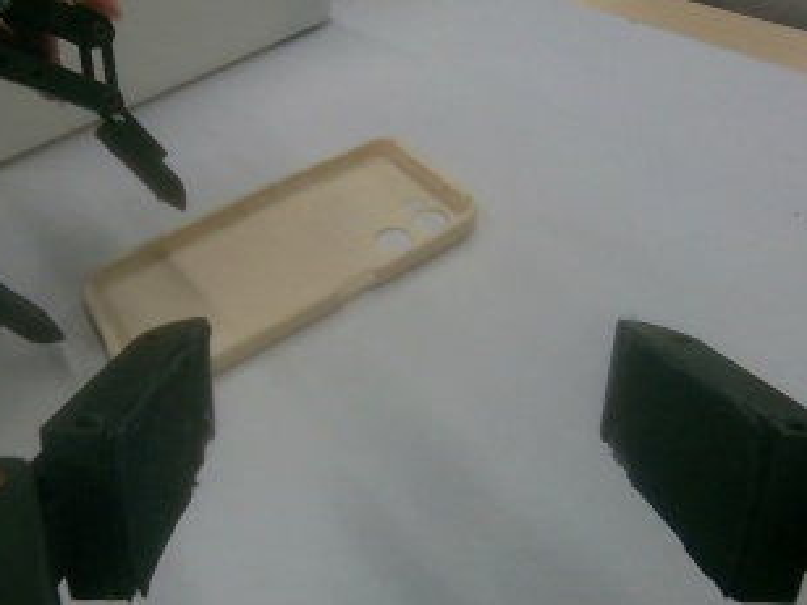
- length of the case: 171 mm.
